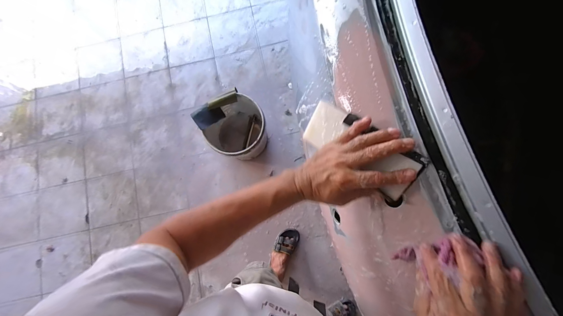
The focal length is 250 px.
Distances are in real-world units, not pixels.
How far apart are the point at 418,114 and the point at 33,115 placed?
212.7cm

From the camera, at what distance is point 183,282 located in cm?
33.5

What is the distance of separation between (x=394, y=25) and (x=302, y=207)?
1.110 metres

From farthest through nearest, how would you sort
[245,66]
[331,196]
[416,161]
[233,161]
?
[245,66] > [233,161] > [331,196] > [416,161]

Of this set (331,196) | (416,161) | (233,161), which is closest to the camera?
(416,161)

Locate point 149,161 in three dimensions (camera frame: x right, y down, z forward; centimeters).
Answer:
(-78.5, 1.8, 150.8)

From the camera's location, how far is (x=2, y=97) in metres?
1.665

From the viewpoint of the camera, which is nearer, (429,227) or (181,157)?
(429,227)

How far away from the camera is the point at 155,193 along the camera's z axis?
1466 millimetres

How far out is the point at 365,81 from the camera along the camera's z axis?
0.409m

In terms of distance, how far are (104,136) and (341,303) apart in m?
1.672

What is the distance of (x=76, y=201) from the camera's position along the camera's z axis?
57.55 inches

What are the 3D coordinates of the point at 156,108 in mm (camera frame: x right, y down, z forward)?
(-770, -303, 1562)

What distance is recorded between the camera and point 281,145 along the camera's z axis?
1473mm

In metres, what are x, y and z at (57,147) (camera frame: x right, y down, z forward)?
(-1.369, -0.064, 1.544)

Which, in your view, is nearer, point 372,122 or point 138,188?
point 372,122

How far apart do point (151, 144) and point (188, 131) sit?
0.767ft

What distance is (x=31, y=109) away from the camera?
1.584 metres

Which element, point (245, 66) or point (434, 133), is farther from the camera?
point (245, 66)

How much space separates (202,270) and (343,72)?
51.25 inches

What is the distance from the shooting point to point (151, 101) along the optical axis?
5.138ft

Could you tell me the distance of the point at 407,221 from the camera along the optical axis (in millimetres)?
373

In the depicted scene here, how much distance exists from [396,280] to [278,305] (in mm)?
192
